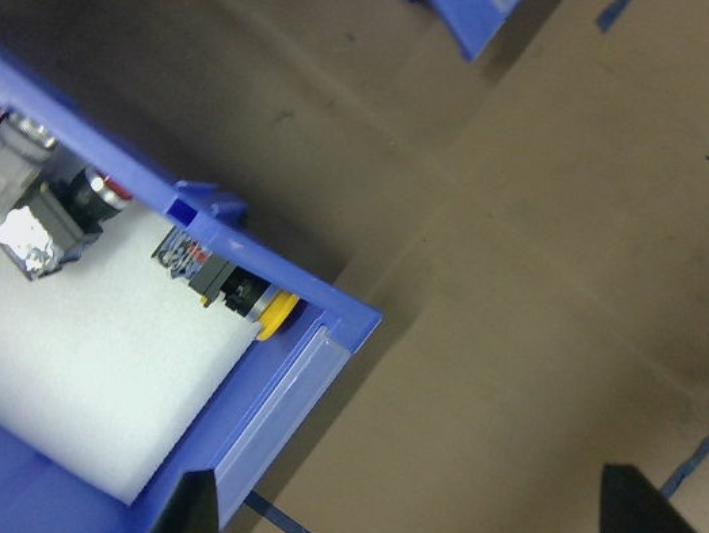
**Question:** Give the depth of pixel (180, 393) relative to the camera. I need it in meters. Just the number.
**Answer:** 0.380

**Question:** Tell me how far into the scene pixel (143, 341) sits, measured from the camera. I need it in meters. Just the number.
**Answer:** 0.375

**Question:** Depth check: is pixel (180, 33) in front of pixel (118, 158) from the camera's point of view? Answer yes or no.
**Answer:** no

**Question:** Out of pixel (11, 441) and pixel (704, 511), which is closer in?
**Answer:** pixel (11, 441)

**Question:** I want to know how far pixel (476, 380) is from the camera. I need it in meters. Just the number.
**Answer:** 0.411

**Question:** In three-dimensional space, how far apart are pixel (704, 511) and pixel (11, 441) in meters? Just the number.
**Answer:** 0.447

**Question:** Judging from the image, how far is pixel (180, 393) from pixel (118, 158) in meters? Just the number.
**Answer:** 0.175

